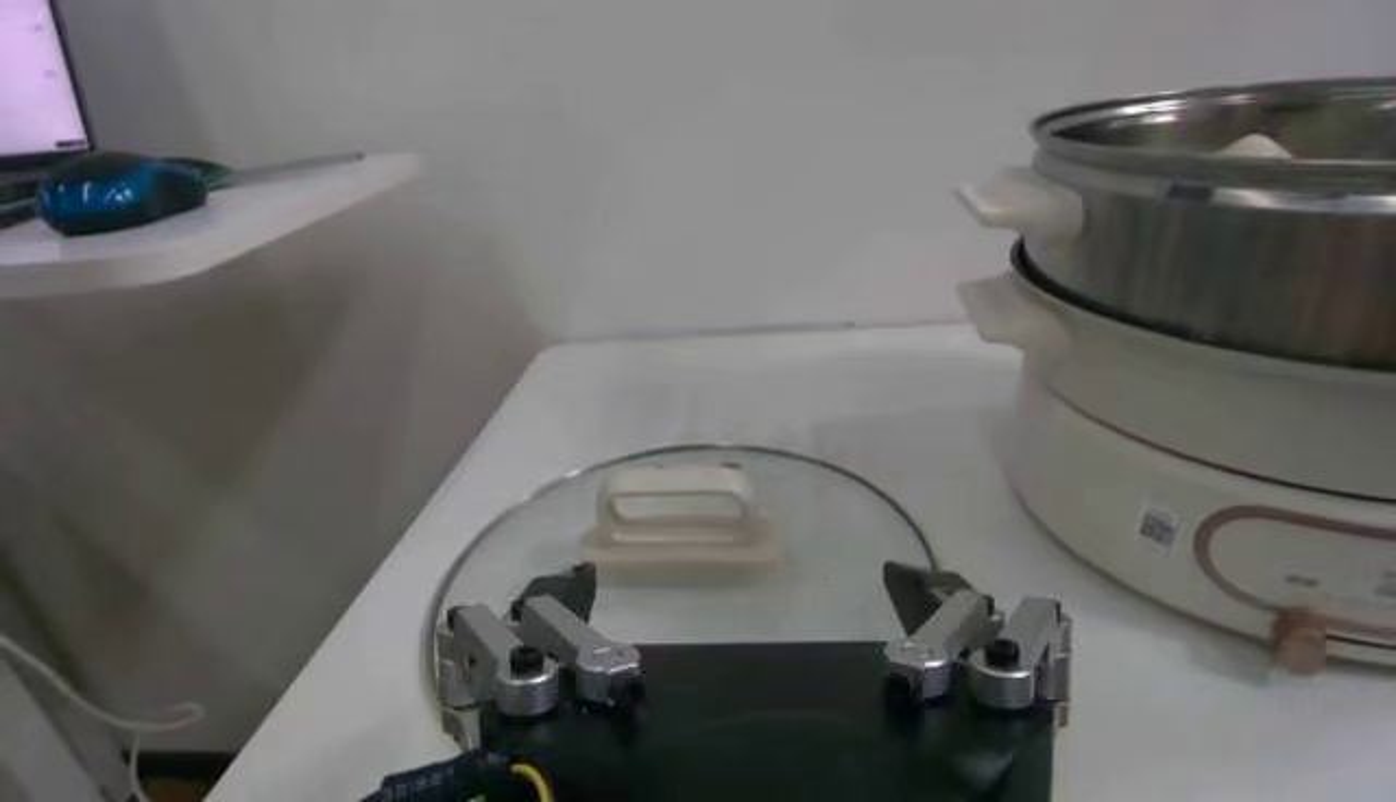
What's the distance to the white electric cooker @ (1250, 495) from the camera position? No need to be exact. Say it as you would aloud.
Thirty centimetres.
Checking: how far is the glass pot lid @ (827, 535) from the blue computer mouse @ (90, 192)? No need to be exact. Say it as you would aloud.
Forty-five centimetres.
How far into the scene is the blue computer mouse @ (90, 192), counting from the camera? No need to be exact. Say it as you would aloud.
Thirty-eight centimetres.
